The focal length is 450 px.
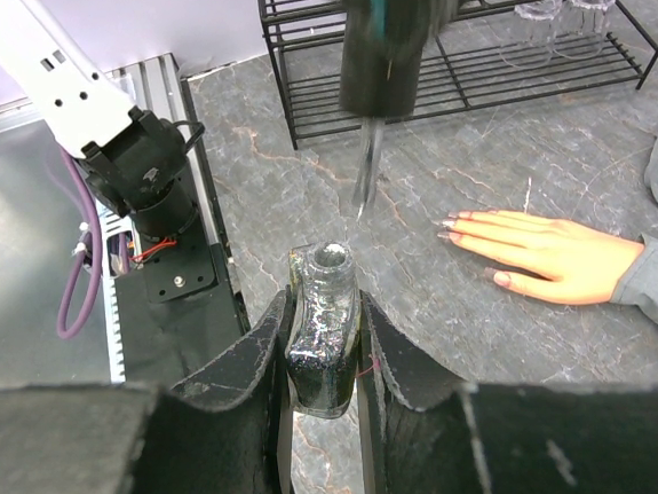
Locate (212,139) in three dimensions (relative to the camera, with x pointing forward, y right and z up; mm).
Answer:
(567, -148, 137)

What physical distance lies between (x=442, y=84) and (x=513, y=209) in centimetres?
20.0

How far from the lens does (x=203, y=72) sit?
2.230 feet

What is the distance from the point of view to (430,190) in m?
0.489

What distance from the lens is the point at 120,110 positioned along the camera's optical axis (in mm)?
360

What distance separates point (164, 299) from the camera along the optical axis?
448mm

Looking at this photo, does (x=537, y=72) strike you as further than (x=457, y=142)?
Yes

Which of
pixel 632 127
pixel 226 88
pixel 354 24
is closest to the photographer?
pixel 354 24

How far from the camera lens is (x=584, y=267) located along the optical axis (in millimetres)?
389

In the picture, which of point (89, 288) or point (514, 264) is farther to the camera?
point (89, 288)

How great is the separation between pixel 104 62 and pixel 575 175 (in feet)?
2.120

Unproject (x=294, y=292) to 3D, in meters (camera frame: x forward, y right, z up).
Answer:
(0.117, -0.009, -0.012)

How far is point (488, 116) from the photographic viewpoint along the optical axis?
535mm

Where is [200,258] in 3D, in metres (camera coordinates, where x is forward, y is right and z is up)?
(0.466, -0.133, -0.012)

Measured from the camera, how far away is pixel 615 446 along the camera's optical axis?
31 millimetres

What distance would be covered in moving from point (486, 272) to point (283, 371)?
1.163ft

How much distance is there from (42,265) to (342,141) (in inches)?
14.54

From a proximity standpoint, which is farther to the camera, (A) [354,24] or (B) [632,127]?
(B) [632,127]

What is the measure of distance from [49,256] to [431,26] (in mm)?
546

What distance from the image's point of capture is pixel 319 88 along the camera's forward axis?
0.589 m

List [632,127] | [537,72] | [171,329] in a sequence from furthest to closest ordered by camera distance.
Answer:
[537,72] > [632,127] > [171,329]

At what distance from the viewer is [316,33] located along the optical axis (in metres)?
0.650

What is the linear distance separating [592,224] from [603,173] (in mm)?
70
